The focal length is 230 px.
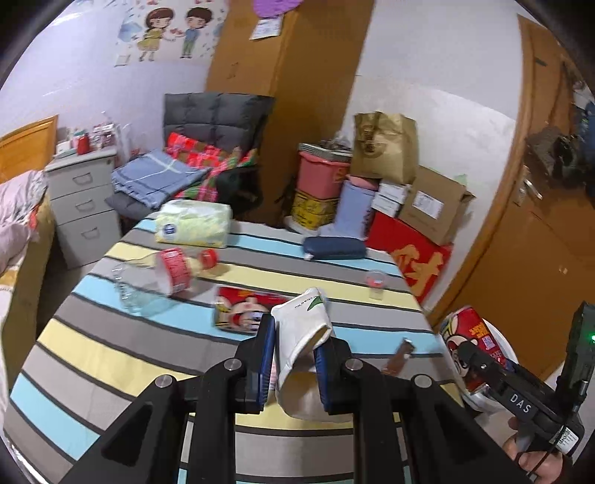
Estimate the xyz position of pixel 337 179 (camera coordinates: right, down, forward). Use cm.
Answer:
(21.0, -39.9, 105.8)

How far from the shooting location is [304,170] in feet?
3.519

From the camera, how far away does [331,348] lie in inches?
3.38

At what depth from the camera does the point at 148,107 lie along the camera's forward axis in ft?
3.106

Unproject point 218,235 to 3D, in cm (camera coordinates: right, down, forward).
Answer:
(-13.2, -4.4, 37.8)

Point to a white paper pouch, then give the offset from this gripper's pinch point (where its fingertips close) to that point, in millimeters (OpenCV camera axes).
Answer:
(302, 334), offset (3, -3, -36)

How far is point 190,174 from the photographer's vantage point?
2.227ft

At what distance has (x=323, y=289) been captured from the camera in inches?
14.52

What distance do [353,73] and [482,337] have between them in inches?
55.72

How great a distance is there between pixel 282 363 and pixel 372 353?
227 millimetres

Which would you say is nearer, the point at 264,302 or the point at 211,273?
the point at 264,302

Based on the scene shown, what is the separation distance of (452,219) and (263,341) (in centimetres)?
91.1

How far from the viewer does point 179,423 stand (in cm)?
5.0

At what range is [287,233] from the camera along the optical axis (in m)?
0.487

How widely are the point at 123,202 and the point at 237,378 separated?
2.556ft

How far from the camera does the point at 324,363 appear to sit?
77 mm

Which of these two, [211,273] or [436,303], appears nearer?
[211,273]
